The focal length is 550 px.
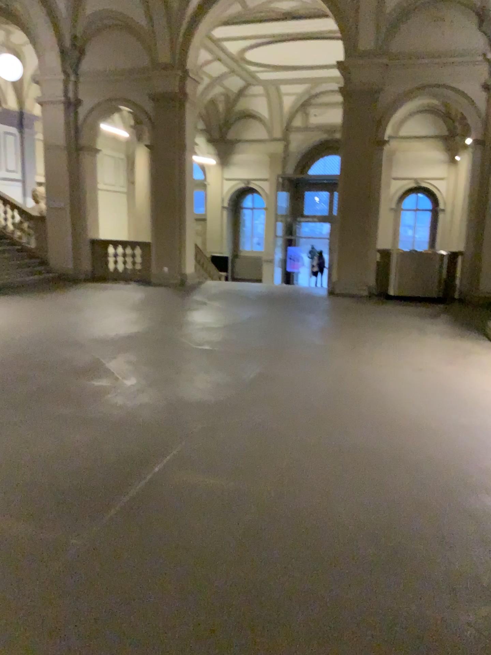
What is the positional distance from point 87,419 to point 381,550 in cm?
246

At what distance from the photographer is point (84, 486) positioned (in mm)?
3166

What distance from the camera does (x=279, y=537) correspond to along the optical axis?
271 centimetres

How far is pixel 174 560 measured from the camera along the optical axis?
251 cm

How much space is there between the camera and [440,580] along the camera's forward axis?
2414 mm

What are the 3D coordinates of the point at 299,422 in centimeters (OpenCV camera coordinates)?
(43, 80, 427)

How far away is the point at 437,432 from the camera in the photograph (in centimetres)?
414

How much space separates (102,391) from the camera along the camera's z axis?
4832 mm

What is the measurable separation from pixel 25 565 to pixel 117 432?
1.56 m

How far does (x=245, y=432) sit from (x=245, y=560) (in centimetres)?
155

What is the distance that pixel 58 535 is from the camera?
2678mm

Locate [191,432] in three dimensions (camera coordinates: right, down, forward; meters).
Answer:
(-0.39, 0.82, 4.02)

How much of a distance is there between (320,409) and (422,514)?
5.42 ft

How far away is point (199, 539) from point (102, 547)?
1.51 ft

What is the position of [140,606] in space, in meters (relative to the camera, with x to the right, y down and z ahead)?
(-0.42, 1.15, 2.20)

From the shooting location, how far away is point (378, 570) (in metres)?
2.47

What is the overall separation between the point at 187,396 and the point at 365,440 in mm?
1621

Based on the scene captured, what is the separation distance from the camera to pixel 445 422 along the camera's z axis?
4344mm
